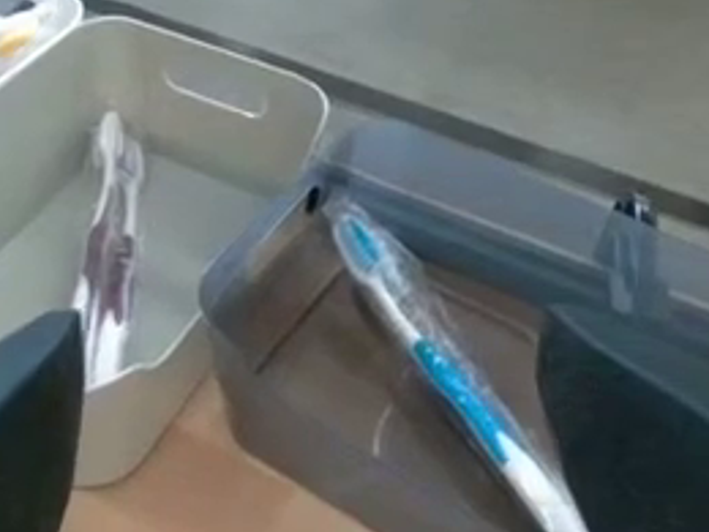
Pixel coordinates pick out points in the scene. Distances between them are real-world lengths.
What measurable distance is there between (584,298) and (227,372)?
169mm

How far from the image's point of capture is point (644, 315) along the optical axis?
0.40m

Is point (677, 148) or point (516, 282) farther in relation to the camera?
point (677, 148)

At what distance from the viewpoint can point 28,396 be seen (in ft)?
0.27

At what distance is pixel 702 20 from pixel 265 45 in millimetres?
1073

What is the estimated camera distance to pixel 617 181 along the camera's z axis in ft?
5.91

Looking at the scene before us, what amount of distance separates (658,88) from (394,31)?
0.60 m

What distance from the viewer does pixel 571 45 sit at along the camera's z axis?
6.905 ft

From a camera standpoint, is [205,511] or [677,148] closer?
[205,511]

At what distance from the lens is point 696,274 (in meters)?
0.39

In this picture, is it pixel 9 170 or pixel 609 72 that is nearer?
pixel 9 170

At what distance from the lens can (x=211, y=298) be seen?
33.3 cm

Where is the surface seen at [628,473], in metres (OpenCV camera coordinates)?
(0.026, 0.020, 0.092)

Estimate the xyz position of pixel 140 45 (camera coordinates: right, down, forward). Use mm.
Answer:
(-107, -110, 427)

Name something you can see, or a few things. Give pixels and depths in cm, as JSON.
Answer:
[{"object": "blue brush", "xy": [432, 353], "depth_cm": 37.1}]

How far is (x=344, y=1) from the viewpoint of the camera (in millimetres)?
2143

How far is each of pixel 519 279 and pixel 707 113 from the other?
5.709ft

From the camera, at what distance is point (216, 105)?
43.2 centimetres
